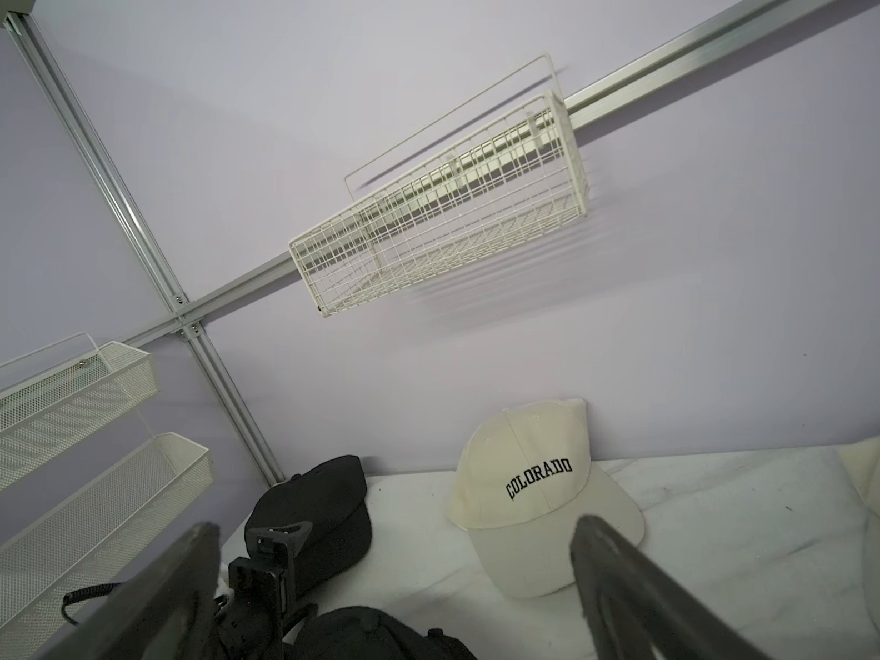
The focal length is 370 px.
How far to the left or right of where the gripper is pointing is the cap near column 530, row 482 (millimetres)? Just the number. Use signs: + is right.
157
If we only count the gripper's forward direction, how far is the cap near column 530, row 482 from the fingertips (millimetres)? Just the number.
251
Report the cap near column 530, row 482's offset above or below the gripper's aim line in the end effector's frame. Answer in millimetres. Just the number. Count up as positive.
-257
